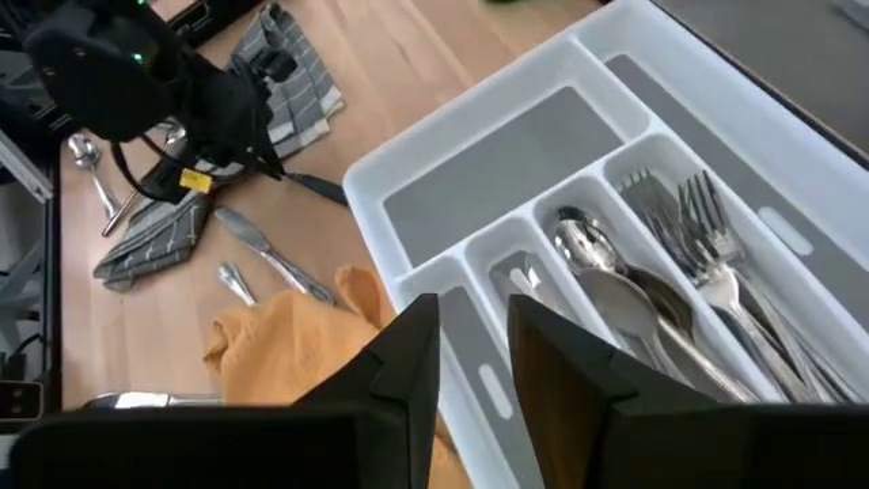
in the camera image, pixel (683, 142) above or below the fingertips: Above.
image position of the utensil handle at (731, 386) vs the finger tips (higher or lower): Lower.
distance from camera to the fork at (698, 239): 304 mm.
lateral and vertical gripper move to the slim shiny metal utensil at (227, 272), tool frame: 231 mm to the left / 140 mm down.
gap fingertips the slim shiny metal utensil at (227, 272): 428 mm.
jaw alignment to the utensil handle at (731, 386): 173 mm to the right / 122 mm down.
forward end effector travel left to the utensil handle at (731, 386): 126 mm.
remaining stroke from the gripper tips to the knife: 373 mm.
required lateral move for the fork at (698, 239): Right.
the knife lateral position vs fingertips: 231 mm to the left.
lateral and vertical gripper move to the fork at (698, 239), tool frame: 173 mm to the right / 50 mm down.
